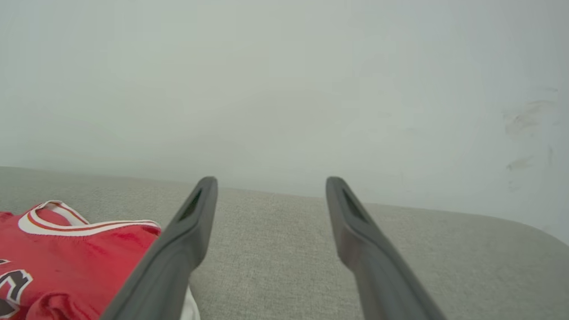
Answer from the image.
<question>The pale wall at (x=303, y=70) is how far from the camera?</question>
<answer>From where the picture was taken, the pale wall at (x=303, y=70) is about 20.1 inches away.</answer>
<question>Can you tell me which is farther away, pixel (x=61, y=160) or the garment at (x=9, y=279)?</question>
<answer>When pixel (x=61, y=160) and the garment at (x=9, y=279) are compared by camera distance, the farther is pixel (x=61, y=160).</answer>
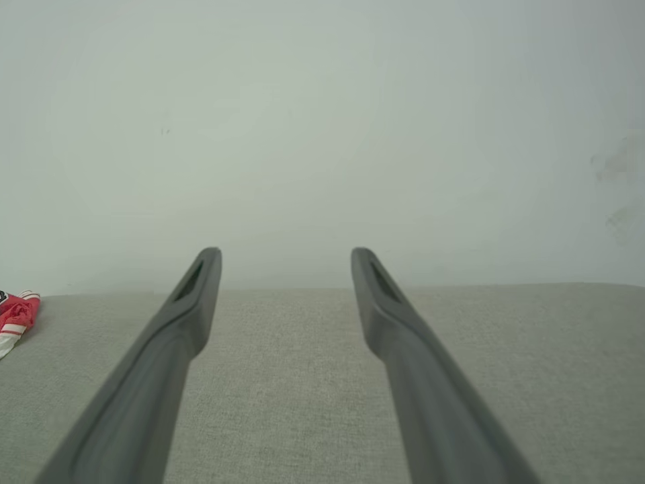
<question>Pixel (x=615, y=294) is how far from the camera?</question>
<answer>From where the picture was taken, pixel (x=615, y=294) is about 16.8 inches away.</answer>
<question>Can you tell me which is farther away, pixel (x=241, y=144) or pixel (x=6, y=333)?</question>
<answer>When pixel (x=241, y=144) and pixel (x=6, y=333) are compared by camera distance, the farther is pixel (x=241, y=144).</answer>
